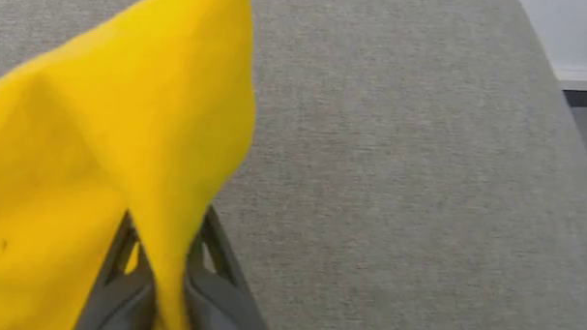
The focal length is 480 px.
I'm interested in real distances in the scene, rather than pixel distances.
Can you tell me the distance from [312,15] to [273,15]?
24 mm

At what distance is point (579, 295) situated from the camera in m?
0.251

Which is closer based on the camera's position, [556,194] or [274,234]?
[274,234]

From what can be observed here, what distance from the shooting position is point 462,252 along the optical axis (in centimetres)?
24.2

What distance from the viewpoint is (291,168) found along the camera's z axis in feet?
0.769

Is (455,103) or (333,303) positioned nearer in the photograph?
(333,303)

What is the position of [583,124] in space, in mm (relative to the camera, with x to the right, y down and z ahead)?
(374, -55, 729)

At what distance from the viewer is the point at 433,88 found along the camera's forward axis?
0.282 meters

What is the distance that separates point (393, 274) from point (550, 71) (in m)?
0.185

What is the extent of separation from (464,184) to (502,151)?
0.034 m

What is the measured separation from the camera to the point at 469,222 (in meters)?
0.250

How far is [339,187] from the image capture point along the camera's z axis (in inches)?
9.35

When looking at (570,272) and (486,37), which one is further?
(486,37)

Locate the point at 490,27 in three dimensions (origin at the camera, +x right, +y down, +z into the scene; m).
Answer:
(0.117, -0.084, 0.325)

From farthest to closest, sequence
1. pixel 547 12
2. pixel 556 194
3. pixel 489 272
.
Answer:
1. pixel 547 12
2. pixel 556 194
3. pixel 489 272

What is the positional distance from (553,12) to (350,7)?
377mm

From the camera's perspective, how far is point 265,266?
21.1cm

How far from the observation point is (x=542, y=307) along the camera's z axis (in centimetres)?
24.3

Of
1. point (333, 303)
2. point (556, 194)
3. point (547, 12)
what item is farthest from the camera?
point (547, 12)

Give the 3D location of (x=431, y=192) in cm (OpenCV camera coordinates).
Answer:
(6.4, 1.3, 25.1)

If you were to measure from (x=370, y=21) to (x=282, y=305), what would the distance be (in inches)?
6.93

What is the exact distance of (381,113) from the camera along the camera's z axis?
0.866 feet

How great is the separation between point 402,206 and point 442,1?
15.2 centimetres
